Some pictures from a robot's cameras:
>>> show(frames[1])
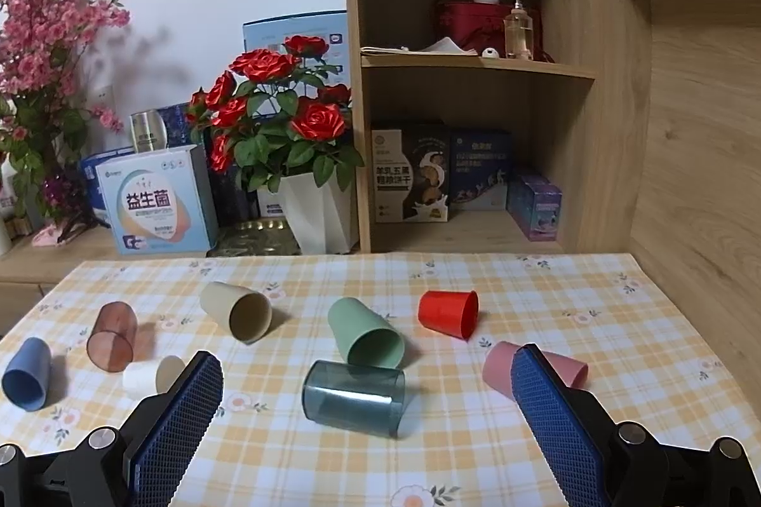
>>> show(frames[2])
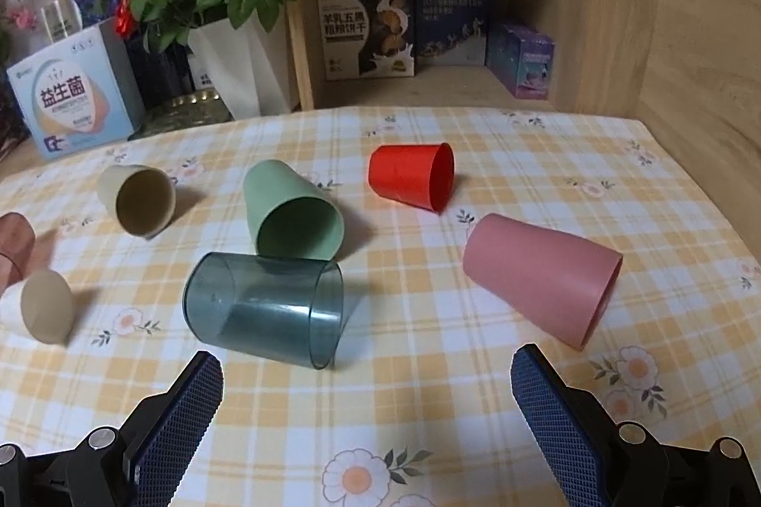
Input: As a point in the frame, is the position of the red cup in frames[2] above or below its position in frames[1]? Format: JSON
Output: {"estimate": "above"}
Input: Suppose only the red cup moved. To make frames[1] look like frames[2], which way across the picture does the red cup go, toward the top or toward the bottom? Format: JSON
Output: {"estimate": "toward the top"}
